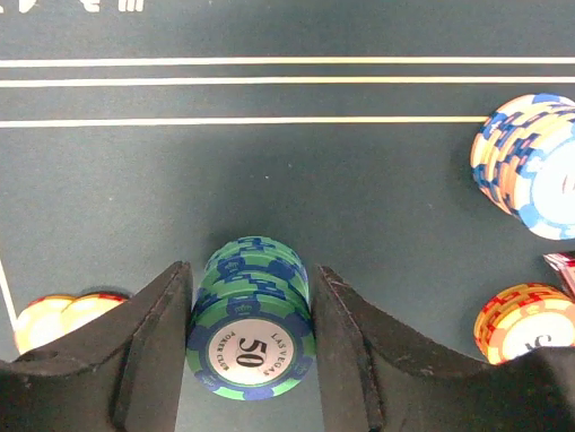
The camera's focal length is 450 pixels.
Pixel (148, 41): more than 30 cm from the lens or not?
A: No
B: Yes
A

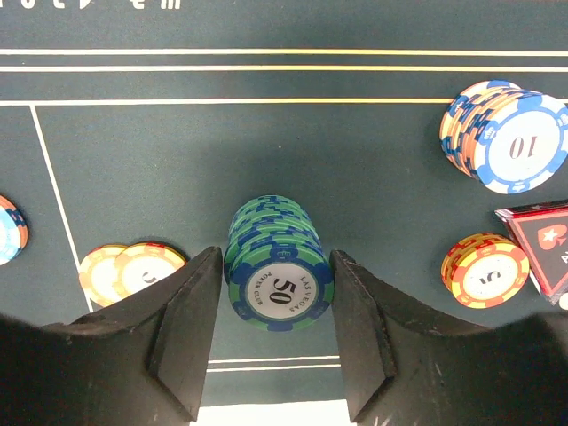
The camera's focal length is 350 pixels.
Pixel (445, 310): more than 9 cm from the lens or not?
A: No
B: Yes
B

